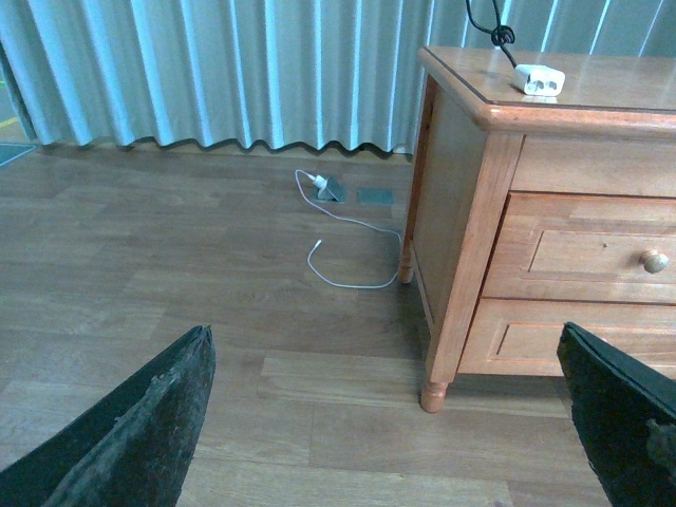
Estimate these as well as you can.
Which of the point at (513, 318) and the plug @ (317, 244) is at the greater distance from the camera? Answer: the plug @ (317, 244)
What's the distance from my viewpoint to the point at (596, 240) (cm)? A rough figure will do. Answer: 50 cm
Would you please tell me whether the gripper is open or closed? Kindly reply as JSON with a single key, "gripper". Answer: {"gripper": "open"}
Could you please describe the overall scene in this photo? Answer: The photo shows a room with a grey-brown wood-look floor and a pale blue curtain hanging along the back. A wooden cabinet with drawers stands on the right with a small white object on top, and a white cable lies on the floor beside it. Dark gripper fingers are visible at the lower left and lower right.
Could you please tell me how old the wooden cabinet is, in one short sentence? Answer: I'm afraid I can't tell the cabinet's age from this photo.
